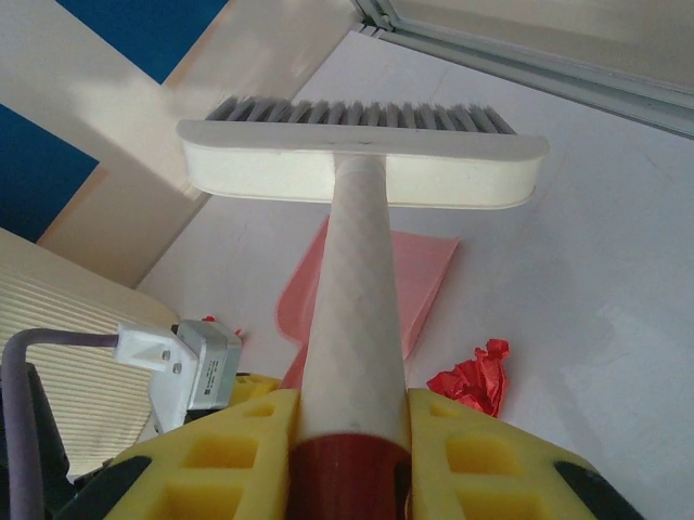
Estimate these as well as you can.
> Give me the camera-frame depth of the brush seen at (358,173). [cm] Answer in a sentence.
The brush seen at (358,173) sits about 15.2 cm away.
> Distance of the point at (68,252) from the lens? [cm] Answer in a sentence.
The camera is 57.3 cm from the point at (68,252).
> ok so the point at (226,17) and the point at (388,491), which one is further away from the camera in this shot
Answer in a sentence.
The point at (226,17) is further away.
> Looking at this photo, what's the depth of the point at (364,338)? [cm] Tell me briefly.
Looks like 9.2 cm.
